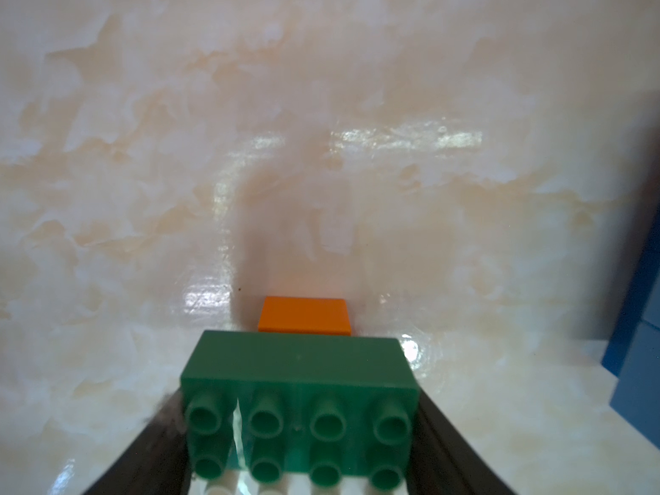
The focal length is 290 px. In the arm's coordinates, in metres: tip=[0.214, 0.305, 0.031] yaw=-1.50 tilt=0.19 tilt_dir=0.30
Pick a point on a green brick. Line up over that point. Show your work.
Green brick: at (299, 382)
Where the gripper would land: (294, 397)
Gap right in the picture ~ 0.002 m
Gap up in the picture ~ 0.026 m
Picture right, in the arm's axes = (cos(yaw), sin(yaw)) = (cos(-1.50), sin(-1.50)) = (0.071, -0.997)
Picture up, in the arm's axes = (-sin(yaw), cos(yaw)) = (0.997, 0.071)
Move = gap right * picture right + gap up * picture up = 0.002 * (0.071, -0.997) + 0.026 * (0.997, 0.071) = (0.026, 0.000) m
Goal = tip + move = (0.214, 0.305) + (0.026, 0.000) = (0.240, 0.305) m
Length of the move = sqrt(0.026**2 + 0.000**2) = 0.026 m
Lined up before the move (within 0.02 m)? 0.026 >= 0.02, so no
